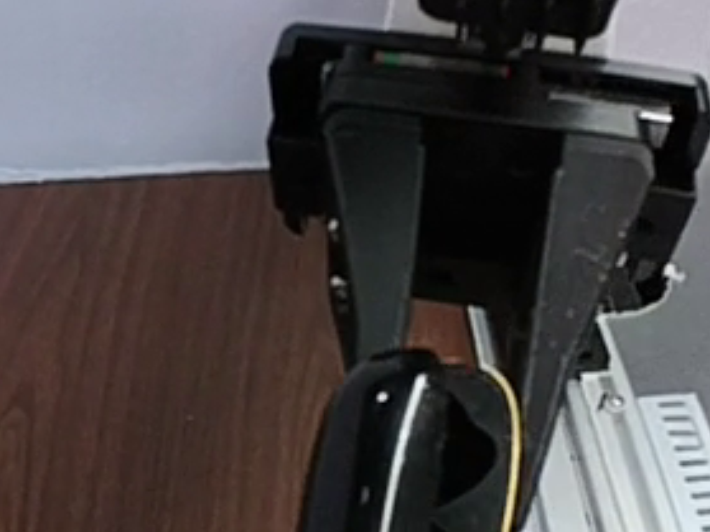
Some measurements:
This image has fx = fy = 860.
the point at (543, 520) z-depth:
42.8 centimetres
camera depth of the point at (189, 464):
45.8 centimetres
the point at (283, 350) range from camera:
52.7 centimetres
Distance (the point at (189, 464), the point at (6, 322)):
18.4 centimetres
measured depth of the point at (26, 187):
67.5 centimetres
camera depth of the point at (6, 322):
54.5 centimetres
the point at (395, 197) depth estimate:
16.8 centimetres
